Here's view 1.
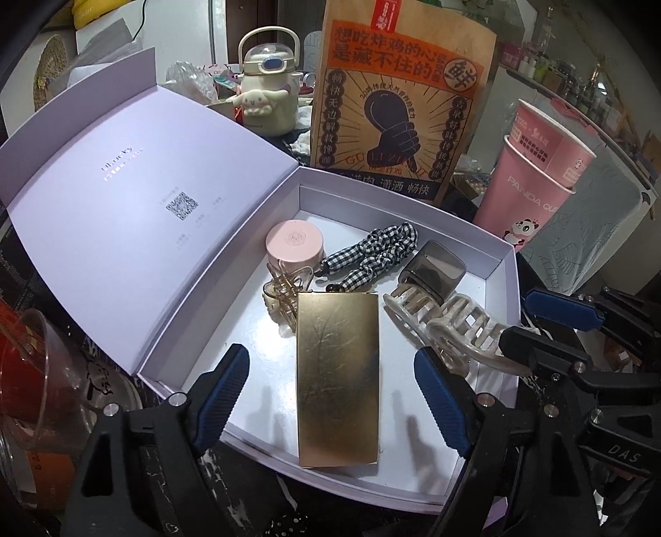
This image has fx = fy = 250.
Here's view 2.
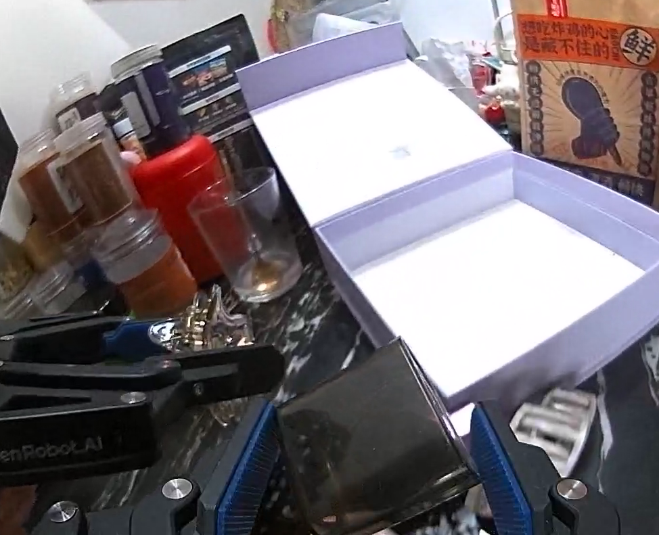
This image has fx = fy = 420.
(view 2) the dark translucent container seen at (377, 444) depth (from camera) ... 3.7 in
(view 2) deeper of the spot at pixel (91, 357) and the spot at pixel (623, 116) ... the spot at pixel (623, 116)
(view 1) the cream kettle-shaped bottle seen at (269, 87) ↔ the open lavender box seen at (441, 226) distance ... 12.2 in
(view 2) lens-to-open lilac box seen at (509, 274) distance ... 12.7 in
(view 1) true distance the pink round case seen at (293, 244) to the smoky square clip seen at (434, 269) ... 4.7 in
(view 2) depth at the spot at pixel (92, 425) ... 3.3 in
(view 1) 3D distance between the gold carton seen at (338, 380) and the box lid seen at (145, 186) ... 7.6 in
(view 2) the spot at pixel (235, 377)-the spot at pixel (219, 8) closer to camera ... the spot at pixel (235, 377)
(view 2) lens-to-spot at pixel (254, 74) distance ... 18.4 in
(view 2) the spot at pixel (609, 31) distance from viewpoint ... 9.9 in
